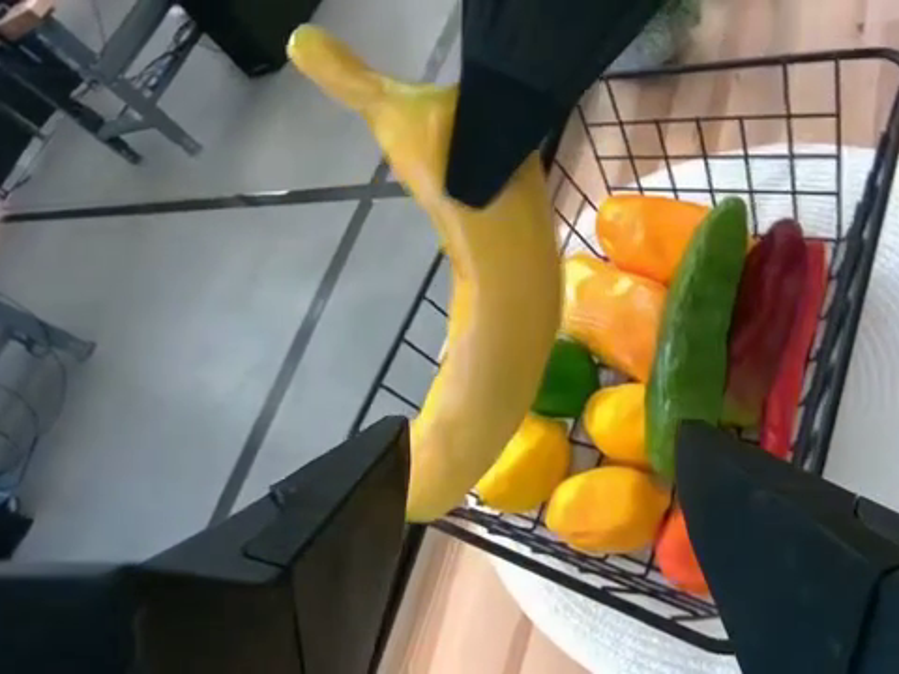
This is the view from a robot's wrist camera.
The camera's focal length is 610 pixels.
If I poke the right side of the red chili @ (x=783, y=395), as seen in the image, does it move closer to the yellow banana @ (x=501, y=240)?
Yes
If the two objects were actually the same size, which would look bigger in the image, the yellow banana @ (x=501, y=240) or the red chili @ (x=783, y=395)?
The yellow banana
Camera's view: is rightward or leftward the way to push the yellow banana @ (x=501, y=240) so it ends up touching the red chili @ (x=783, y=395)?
Rightward
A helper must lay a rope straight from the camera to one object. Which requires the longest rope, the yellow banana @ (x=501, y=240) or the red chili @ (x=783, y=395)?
The red chili
